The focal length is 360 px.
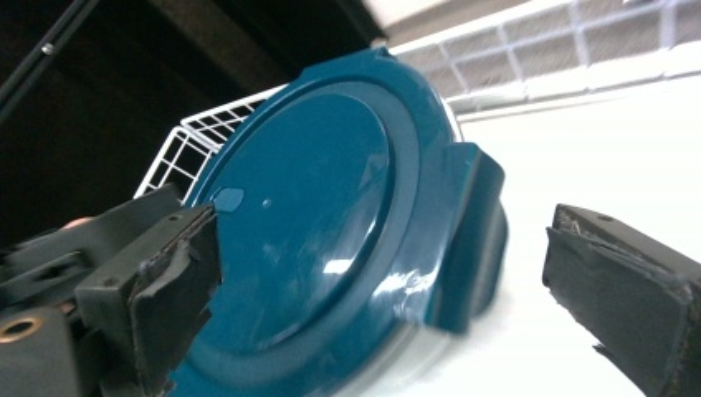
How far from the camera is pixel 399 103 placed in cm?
12.8

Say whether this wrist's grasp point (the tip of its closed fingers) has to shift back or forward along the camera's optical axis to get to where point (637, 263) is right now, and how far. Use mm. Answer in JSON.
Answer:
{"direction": "back", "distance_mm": 48}

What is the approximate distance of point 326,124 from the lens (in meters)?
0.149

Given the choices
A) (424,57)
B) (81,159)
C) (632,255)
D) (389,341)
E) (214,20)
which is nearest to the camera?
(632,255)

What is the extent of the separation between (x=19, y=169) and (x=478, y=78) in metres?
1.139

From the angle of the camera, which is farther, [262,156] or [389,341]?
[262,156]

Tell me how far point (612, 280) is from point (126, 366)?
3.61 inches

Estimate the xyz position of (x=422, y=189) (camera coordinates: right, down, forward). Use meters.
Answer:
(0.021, -0.002, 0.104)

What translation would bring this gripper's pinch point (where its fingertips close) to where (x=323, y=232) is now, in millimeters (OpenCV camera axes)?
(-18, 5, 7)

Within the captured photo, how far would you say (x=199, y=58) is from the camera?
1.266 meters

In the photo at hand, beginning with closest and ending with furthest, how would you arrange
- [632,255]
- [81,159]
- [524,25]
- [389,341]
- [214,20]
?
[632,255], [389,341], [524,25], [81,159], [214,20]

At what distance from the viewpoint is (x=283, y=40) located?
1.375m

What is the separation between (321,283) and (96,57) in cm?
124.1

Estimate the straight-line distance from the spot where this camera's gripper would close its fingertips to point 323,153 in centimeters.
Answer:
4.2

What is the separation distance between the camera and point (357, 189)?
0.118 m

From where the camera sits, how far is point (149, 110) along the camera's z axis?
1152 millimetres

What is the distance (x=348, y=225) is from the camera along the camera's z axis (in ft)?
0.372

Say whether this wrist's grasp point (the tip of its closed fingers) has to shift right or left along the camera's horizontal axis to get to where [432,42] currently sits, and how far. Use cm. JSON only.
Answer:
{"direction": "right", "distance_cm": 2.9}

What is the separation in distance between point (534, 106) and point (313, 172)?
0.123 m

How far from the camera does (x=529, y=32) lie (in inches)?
5.85

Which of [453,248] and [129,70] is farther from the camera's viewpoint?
[129,70]

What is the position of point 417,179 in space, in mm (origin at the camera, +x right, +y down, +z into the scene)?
(20, -6, 107)

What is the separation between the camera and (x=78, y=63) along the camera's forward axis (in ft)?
3.240

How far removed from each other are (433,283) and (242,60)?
4.799 ft

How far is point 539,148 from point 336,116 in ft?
0.326

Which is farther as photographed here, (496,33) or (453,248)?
(496,33)

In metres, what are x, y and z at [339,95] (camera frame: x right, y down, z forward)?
(-0.004, -0.044, 0.154)
